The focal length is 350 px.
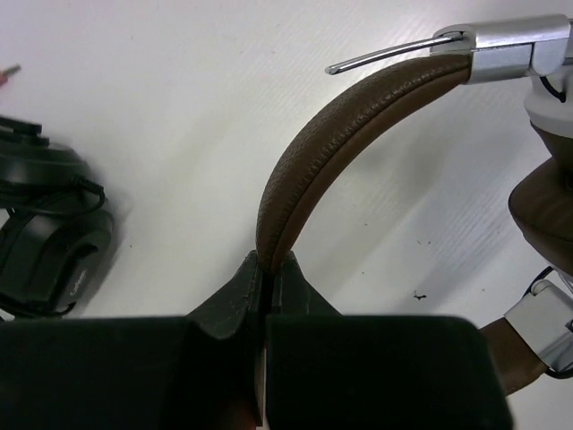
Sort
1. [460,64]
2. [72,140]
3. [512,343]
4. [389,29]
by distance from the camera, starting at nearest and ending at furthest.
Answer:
[460,64] → [512,343] → [389,29] → [72,140]

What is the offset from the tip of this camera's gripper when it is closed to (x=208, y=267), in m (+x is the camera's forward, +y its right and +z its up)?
(0.128, -0.058, -0.023)

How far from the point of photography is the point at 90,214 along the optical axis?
229 mm

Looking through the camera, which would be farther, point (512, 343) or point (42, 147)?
point (42, 147)

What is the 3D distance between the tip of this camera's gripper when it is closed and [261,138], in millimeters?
141

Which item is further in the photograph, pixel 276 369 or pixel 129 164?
pixel 129 164

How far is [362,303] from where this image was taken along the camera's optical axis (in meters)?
0.273

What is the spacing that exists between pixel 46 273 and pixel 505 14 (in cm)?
35.9

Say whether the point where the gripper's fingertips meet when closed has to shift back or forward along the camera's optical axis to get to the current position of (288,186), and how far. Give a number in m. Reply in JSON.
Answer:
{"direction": "back", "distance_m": 0.040}

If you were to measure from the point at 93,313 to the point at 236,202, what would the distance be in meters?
0.151

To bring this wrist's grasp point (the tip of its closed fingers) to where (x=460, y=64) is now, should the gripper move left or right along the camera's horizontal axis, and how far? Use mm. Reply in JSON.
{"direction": "right", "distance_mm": 54}

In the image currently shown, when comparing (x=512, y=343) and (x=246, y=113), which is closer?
(x=512, y=343)

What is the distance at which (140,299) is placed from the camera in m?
0.283

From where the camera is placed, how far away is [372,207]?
10.49 inches

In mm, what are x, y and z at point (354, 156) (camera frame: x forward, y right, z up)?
(103, 19, 17)

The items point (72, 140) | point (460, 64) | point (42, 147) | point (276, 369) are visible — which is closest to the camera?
point (276, 369)

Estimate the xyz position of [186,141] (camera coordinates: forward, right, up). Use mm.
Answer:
(270, -80, 57)

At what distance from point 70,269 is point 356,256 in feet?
0.656

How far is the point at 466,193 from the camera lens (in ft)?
0.858

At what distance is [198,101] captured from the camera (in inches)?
10.52

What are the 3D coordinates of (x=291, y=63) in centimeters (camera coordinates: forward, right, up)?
(26.1, 0.1, 11.4)

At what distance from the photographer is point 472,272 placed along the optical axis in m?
0.266

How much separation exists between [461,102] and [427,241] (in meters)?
0.106

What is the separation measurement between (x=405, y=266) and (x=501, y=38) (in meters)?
0.198

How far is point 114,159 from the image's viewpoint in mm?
275

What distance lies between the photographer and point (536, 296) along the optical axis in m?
0.144

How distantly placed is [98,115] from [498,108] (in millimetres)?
304
